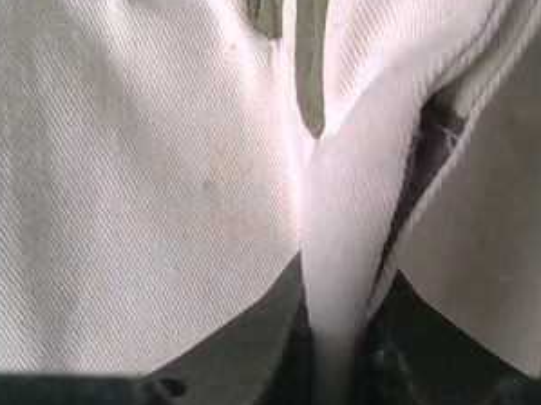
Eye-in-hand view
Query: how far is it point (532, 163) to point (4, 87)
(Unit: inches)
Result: 3.8 inches
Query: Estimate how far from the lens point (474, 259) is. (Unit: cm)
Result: 13.6 centimetres
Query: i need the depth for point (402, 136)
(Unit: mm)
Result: 88 millimetres
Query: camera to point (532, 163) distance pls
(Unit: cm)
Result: 13.3 centimetres
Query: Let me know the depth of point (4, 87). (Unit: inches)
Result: 5.0 inches
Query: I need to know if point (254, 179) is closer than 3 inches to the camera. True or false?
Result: false
